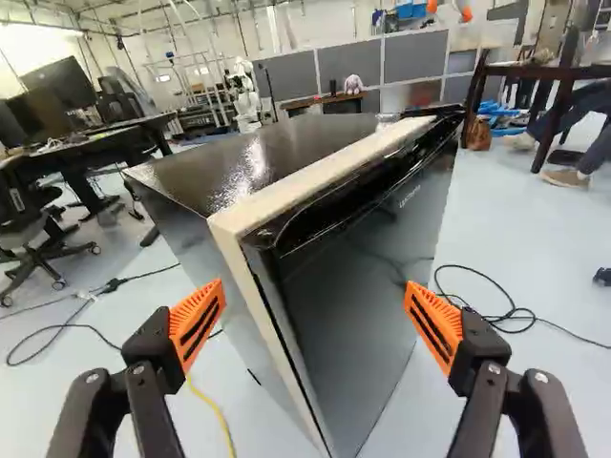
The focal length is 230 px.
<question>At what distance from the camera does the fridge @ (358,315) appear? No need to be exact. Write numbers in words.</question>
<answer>thirty-two centimetres</answer>
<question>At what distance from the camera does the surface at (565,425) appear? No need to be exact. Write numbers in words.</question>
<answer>eight centimetres</answer>
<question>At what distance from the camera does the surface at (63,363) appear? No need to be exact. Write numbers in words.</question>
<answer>one hundred centimetres</answer>
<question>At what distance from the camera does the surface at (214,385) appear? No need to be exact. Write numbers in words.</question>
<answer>eighty-five centimetres</answer>
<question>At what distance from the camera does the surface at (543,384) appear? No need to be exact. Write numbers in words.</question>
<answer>ten centimetres</answer>
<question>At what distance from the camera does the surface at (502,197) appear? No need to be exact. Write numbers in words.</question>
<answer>one hundred sixty-six centimetres</answer>
